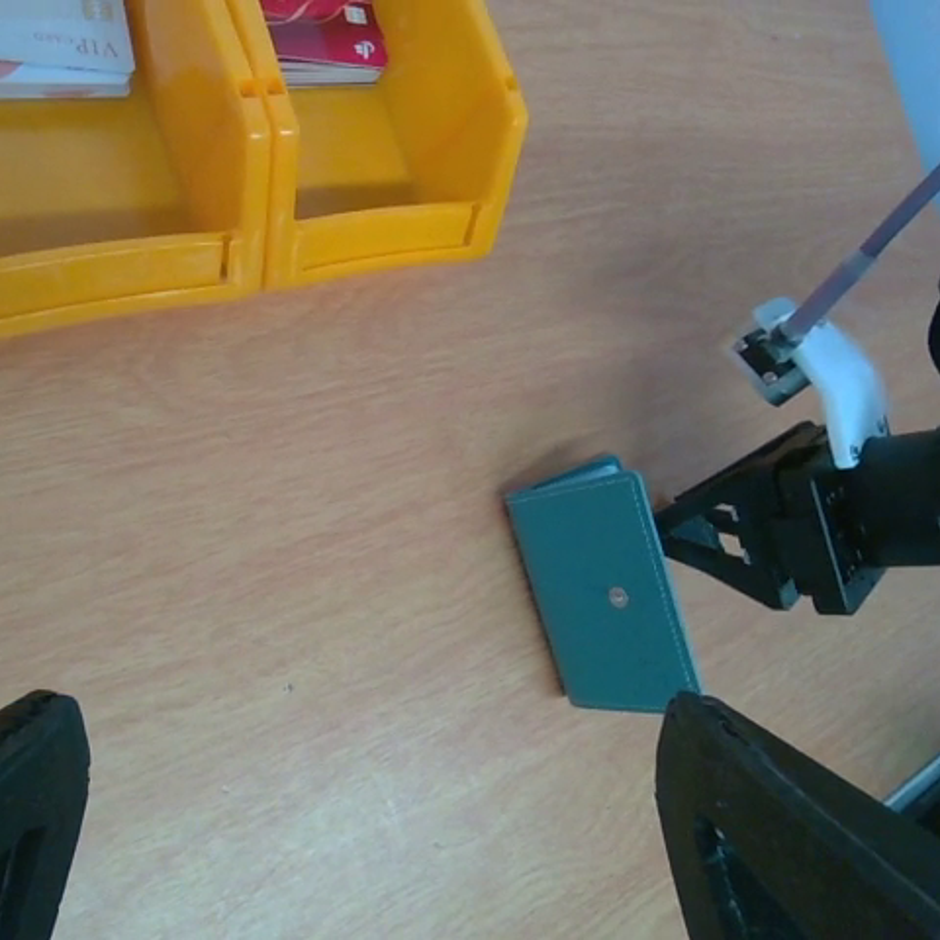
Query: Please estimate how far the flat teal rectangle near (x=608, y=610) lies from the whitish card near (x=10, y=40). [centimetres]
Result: 33.4
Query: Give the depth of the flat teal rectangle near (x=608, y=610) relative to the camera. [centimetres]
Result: 33.6
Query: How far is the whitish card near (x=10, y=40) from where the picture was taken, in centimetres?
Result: 28.9
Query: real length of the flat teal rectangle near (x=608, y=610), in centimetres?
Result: 10.9
